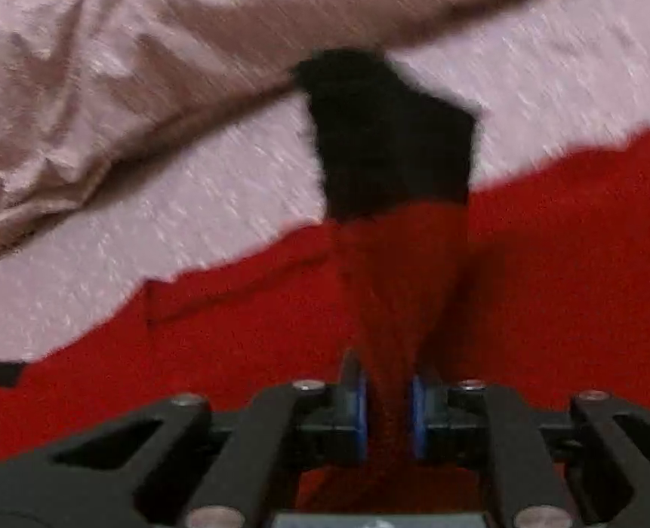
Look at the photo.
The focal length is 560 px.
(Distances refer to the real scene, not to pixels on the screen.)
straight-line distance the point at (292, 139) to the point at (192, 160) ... 11.3 cm
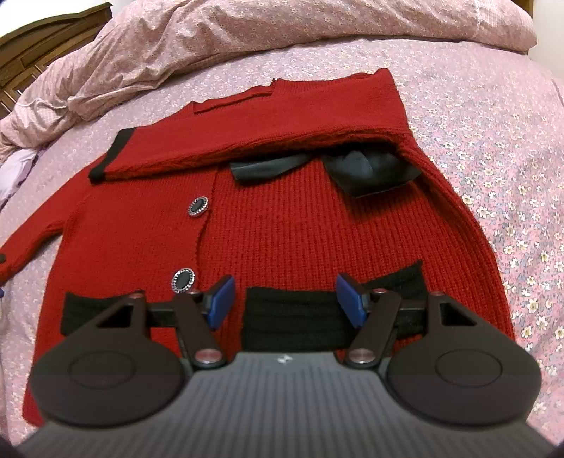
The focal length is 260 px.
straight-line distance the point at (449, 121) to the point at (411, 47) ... 28.9 cm
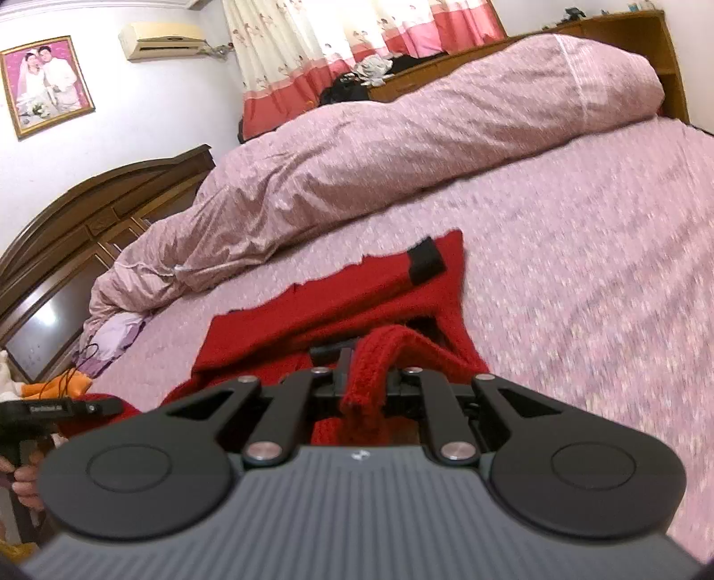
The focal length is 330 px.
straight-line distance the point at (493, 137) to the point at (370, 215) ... 31.1 cm
